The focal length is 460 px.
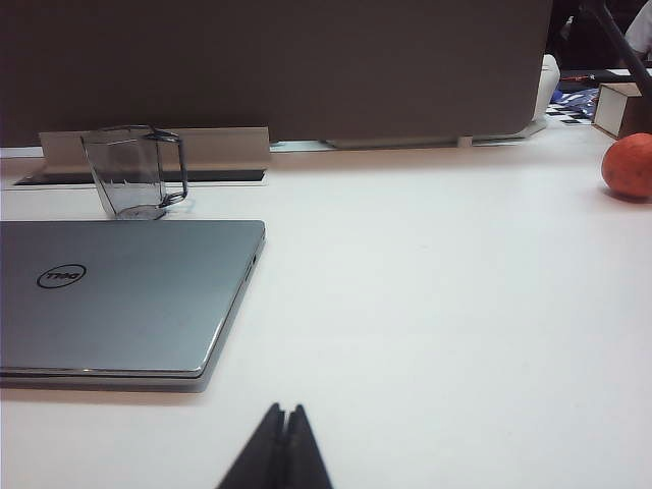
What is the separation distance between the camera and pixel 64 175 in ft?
2.356

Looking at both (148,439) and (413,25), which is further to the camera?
(413,25)

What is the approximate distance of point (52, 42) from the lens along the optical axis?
27.37 inches

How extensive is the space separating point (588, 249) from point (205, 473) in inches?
15.83

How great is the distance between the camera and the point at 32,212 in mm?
596

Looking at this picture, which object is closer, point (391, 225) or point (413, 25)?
point (391, 225)

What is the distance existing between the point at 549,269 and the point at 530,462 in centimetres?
21.8

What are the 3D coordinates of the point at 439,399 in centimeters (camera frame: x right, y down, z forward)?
(7.0, 10.2, 30.2)

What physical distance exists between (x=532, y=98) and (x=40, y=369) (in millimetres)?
720

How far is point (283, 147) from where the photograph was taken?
0.800m

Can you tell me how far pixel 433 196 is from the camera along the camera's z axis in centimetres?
59.4

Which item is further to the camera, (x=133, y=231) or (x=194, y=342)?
(x=133, y=231)

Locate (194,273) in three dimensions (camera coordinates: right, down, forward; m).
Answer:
(-0.122, 0.027, 0.412)

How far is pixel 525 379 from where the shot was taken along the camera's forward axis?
1.032ft

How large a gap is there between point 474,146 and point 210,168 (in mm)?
429

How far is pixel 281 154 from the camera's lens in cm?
77.4

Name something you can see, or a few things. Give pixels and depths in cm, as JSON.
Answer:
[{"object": "orange ball", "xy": [630, 165], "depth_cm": 54.1}, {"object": "small box", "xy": [621, 107], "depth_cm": 75.8}, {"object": "lid", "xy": [122, 295], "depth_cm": 38.5}, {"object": "cup", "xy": [137, 171], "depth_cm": 51.9}]

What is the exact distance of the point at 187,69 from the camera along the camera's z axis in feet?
2.322
